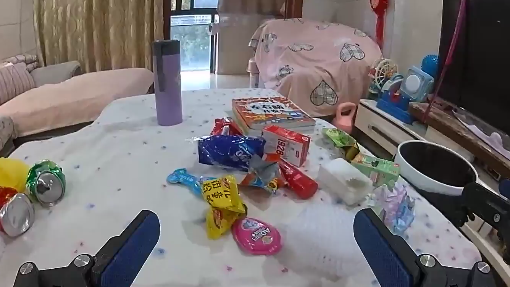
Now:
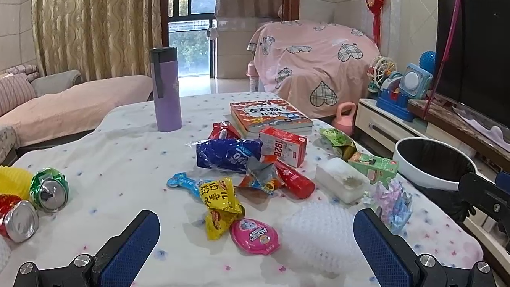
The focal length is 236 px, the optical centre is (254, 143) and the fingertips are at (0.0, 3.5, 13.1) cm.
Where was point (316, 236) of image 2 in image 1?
[319, 237]
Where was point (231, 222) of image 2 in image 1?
[232, 221]
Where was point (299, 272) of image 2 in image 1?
[302, 274]
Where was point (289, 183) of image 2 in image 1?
[291, 182]
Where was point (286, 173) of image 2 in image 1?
[289, 173]
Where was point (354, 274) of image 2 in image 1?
[356, 277]
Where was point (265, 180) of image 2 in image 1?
[268, 179]
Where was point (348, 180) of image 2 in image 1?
[351, 181]
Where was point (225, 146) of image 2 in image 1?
[227, 143]
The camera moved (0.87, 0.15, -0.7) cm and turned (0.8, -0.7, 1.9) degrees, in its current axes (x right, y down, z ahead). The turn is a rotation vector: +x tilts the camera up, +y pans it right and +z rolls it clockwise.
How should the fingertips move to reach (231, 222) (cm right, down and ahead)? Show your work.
Match in image 1: (232, 221)
Lens distortion: small
Corrected for the turn = (232, 221) rotated by (-0.8, 0.7, -1.9) degrees = (237, 225)
Shift in x = 237 - 231 = 6 px, too small to triangulate
Estimated depth ≈ 26.1 cm
Right of the camera ≈ -2.7 cm
Down from the camera ≈ 9.1 cm
From the fingertips = (right, down, depth) - fingertips = (-2.7, 9.1, 26.1) - (0.0, 3.5, 13.1) = (-2.7, 5.6, 13.0) cm
Between the fingers? no
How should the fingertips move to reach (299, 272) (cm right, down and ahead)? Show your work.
Match in image 1: (302, 274)
Lens distortion: large, but it mostly cancels out here
Corrected for the turn = (302, 274) rotated by (-0.8, 0.7, -1.9) degrees = (310, 277)
Shift in x = 310 - 299 = 11 px
Pixels from centre = 310 - 254 = 56 px
Depth = (focal length * move right - pixels from centre * move ahead) / shift = (236 * 0.87 - 56 * (-0.7)) / 11 = (205.32 - (-39.2)) / 11 = 244.52 / 11 = 22.2 cm
Right of the camera ≈ 4.8 cm
Down from the camera ≈ 13.8 cm
From the fingertips = (right, down, depth) - fingertips = (4.8, 13.8, 22.2) - (0.0, 3.5, 13.1) = (4.8, 10.3, 9.1) cm
Between the fingers? no
